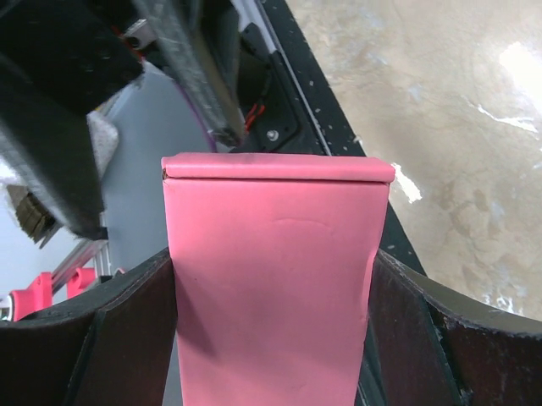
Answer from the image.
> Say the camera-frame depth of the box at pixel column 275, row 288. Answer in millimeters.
131 mm
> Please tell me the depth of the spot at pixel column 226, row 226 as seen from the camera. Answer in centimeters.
12.2 cm
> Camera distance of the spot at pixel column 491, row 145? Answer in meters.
0.268 m
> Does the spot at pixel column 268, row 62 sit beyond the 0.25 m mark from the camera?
yes
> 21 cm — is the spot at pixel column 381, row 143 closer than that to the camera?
no
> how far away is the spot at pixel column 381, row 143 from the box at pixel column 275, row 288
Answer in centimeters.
24.6 cm
